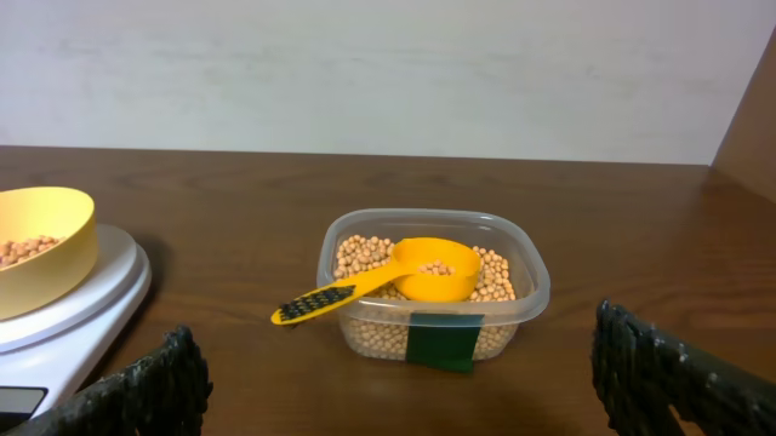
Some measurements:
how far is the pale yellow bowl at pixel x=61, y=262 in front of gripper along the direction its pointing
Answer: about 15.4 centimeters
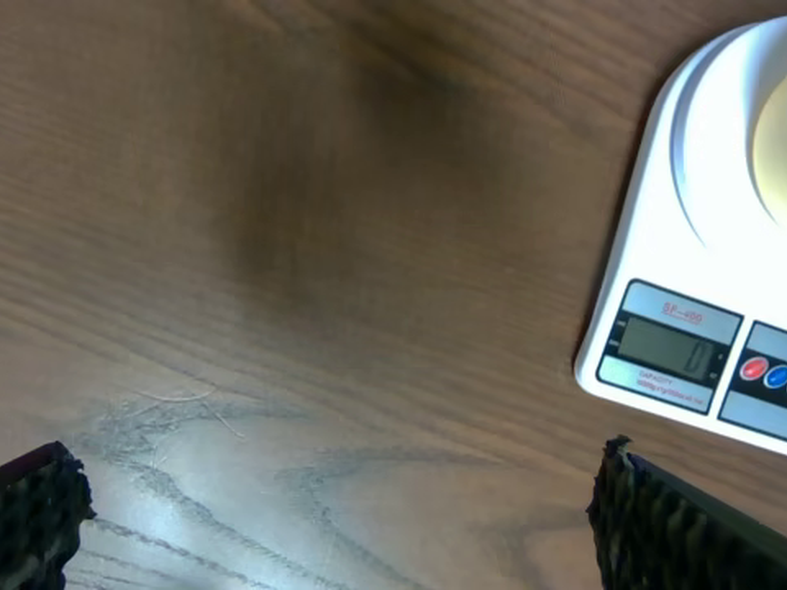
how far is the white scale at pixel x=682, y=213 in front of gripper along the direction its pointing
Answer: about 18.6 centimeters
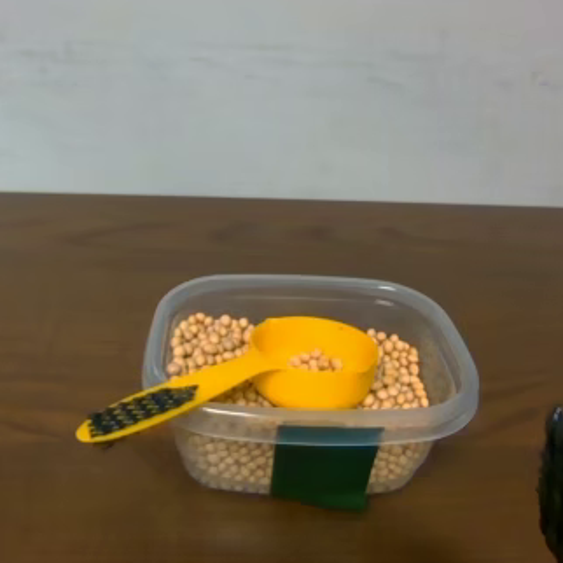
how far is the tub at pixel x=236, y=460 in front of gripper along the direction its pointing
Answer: about 13.7 centimeters
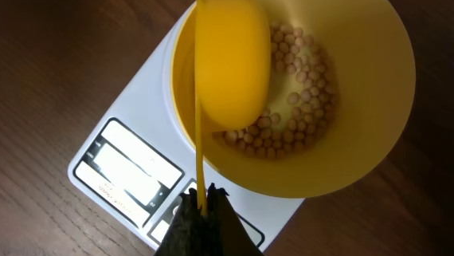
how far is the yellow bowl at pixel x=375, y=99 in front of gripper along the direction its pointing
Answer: about 5.9 centimeters
